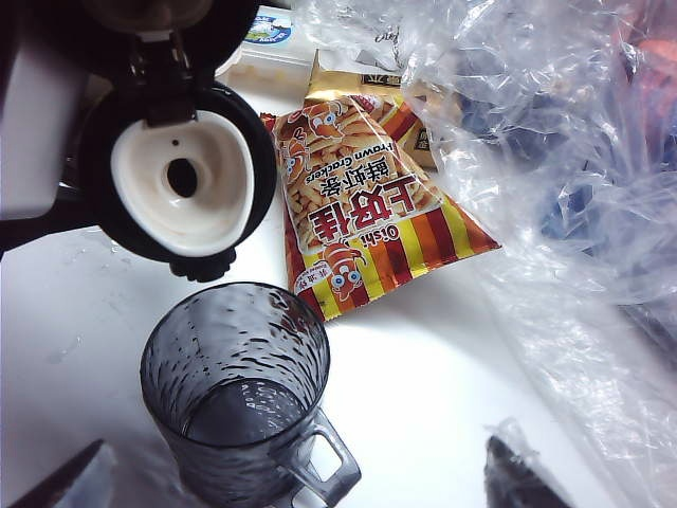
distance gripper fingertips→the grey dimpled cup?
About 7 inches

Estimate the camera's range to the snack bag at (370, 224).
About 13 inches

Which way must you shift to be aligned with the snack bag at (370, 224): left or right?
Right

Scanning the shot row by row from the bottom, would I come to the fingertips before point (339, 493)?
No

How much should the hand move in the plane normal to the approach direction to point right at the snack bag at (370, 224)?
Right by 1 inch / down by 3 inches

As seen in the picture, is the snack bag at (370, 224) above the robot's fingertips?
Yes

